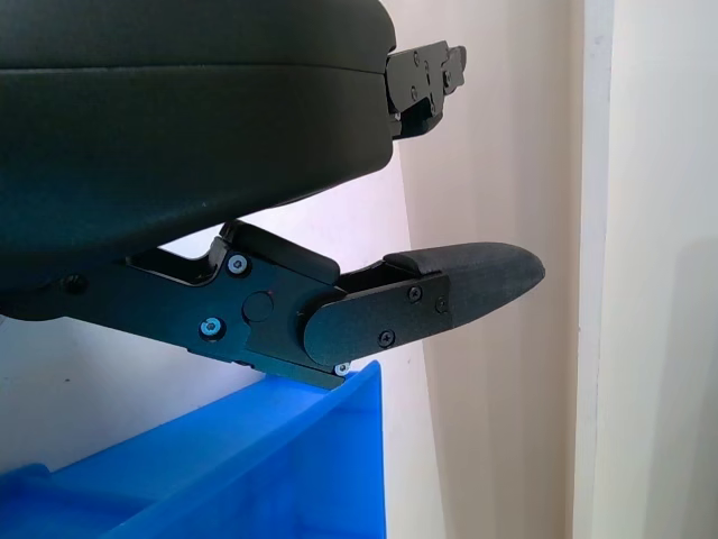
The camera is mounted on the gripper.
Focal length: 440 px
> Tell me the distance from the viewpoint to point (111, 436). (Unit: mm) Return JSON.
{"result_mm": 170}
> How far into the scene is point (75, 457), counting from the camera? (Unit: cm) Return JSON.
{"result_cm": 16}
